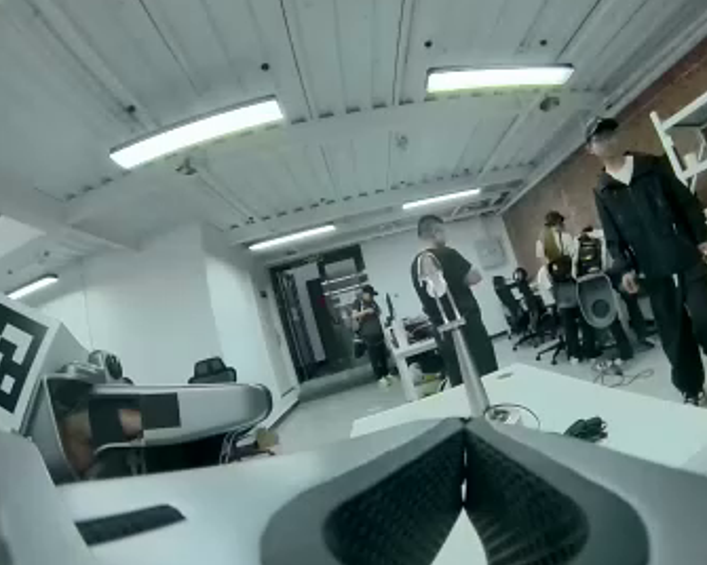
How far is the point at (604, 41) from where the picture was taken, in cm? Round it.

176 cm

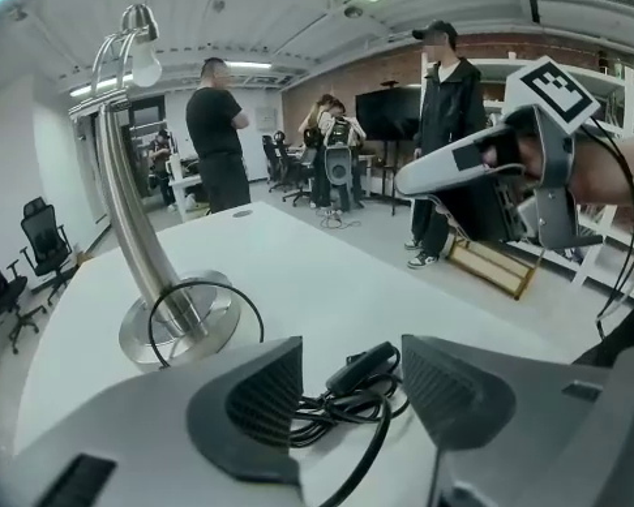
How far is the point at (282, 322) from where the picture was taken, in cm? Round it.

22 cm

